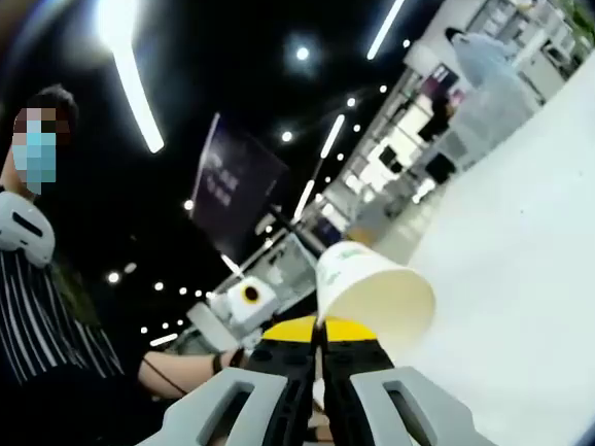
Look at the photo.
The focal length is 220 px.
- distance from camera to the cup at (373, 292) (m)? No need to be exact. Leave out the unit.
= 0.1
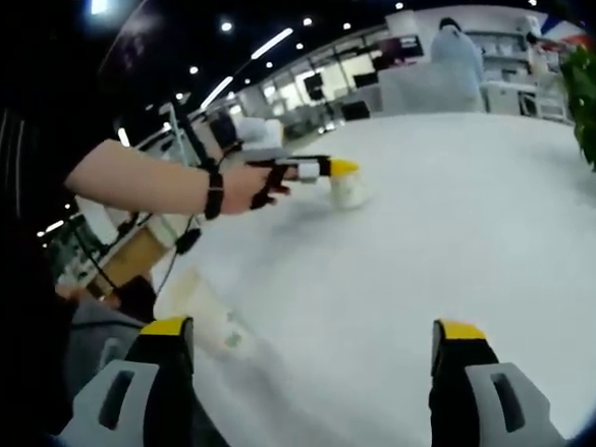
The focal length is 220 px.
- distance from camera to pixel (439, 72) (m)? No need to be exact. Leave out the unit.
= 0.6
